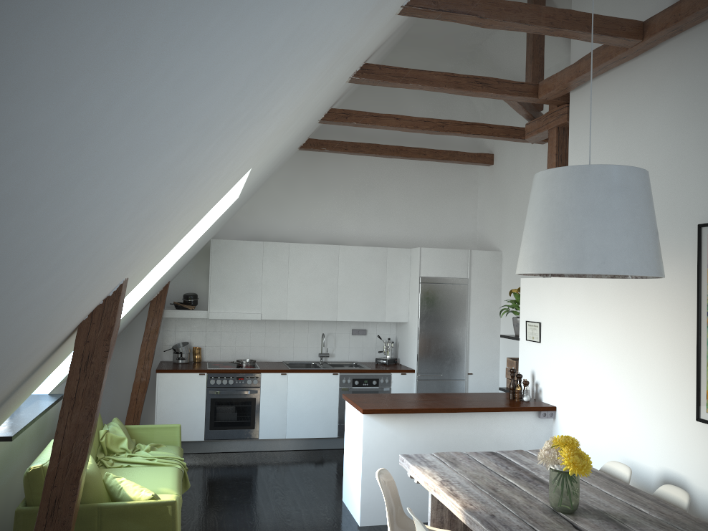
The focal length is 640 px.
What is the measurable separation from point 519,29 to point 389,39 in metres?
1.66

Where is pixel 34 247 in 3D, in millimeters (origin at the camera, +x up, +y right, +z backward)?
(32, -578, -1152)

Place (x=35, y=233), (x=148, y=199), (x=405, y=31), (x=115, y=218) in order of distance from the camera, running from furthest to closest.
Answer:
1. (x=405, y=31)
2. (x=148, y=199)
3. (x=115, y=218)
4. (x=35, y=233)

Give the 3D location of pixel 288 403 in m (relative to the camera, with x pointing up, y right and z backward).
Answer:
(-1.55, -0.73, -7.12)

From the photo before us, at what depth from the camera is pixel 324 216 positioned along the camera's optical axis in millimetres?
8038

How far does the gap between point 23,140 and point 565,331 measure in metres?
5.02

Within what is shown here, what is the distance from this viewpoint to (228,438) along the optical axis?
6957mm

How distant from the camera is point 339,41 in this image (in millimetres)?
2525

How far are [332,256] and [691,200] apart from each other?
4340 mm

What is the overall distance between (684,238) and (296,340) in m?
4.94

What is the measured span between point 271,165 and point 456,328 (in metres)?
3.14

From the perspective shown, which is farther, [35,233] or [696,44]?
[696,44]

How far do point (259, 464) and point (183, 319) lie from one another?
204cm

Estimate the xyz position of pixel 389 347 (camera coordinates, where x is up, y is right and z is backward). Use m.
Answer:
(-1.03, 0.45, -8.00)

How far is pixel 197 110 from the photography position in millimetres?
1377

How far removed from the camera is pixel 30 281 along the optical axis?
1.34m

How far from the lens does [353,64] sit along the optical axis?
424cm

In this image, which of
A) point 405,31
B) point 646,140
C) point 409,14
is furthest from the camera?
point 405,31

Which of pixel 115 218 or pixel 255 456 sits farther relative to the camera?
pixel 255 456

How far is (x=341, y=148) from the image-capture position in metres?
7.66

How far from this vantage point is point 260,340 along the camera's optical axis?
7.80m

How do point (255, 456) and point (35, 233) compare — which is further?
point (255, 456)

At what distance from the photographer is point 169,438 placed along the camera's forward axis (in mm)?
5570
